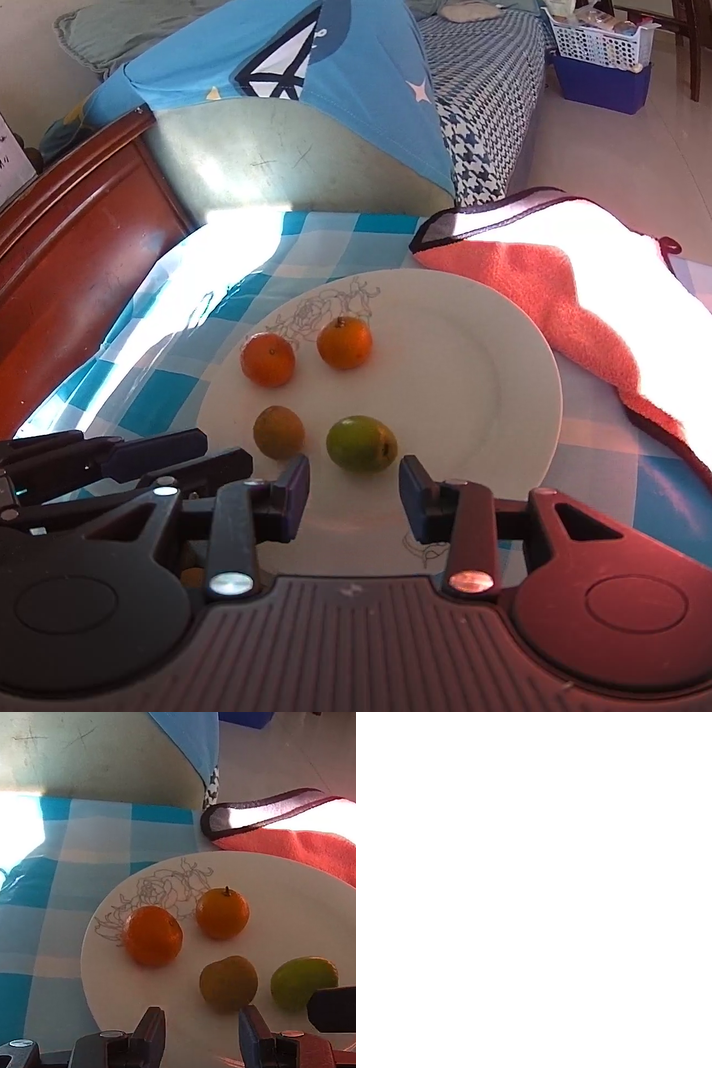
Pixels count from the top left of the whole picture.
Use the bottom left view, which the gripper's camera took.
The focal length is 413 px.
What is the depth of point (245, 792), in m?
1.192
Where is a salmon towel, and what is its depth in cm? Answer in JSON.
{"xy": [342, 857], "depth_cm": 32.1}
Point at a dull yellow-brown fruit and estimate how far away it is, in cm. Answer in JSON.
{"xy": [228, 984], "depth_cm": 20.0}
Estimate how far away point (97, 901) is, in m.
0.269
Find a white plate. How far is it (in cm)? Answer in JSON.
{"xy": [342, 917], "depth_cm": 27.0}
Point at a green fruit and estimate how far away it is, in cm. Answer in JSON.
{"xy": [303, 982], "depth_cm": 20.3}
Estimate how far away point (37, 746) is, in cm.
32.2
